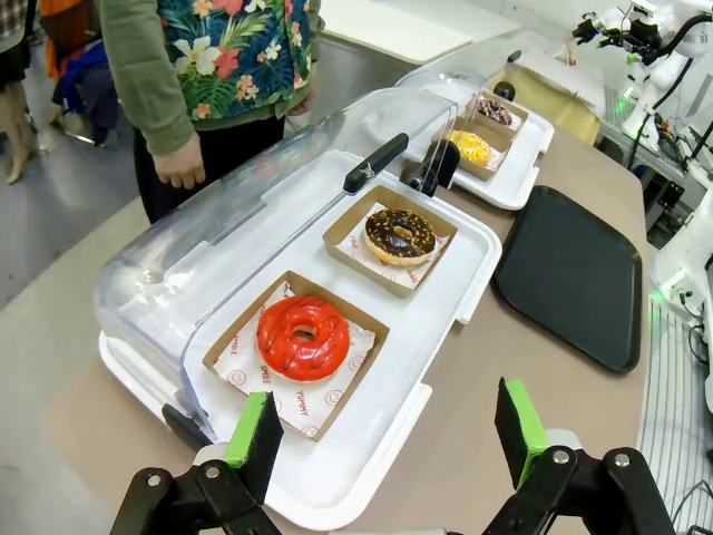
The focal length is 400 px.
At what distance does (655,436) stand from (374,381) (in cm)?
62.0

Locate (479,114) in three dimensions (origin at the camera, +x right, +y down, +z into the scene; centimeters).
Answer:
(26.9, -34.6, 80.6)

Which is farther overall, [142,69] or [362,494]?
[142,69]

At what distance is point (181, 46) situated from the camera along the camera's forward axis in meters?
0.524

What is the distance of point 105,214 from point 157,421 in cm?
157.3

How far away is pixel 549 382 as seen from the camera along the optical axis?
0.454 meters

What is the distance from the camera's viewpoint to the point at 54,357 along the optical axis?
1128mm

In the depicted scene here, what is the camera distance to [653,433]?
587 mm

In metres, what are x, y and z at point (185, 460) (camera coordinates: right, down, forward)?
(-0.159, 0.174, 0.325)

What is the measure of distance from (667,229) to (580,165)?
4.862 ft

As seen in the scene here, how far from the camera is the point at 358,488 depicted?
1.086 ft

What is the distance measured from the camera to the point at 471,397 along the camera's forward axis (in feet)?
1.391

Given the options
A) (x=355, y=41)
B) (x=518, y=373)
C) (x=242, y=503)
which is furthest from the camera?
(x=355, y=41)

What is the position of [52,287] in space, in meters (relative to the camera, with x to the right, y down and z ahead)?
(-1.209, 0.054, 1.291)

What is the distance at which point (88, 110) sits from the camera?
5.118 feet

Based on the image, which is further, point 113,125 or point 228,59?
point 113,125

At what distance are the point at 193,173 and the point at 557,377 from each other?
0.636 metres

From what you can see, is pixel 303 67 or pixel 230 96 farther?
pixel 303 67

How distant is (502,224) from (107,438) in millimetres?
619

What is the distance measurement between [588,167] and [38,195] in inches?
89.15

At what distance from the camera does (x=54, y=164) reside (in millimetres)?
1685

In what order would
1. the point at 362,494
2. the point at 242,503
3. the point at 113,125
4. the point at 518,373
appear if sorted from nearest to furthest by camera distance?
the point at 242,503 < the point at 362,494 < the point at 518,373 < the point at 113,125

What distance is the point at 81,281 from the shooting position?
1.334 m
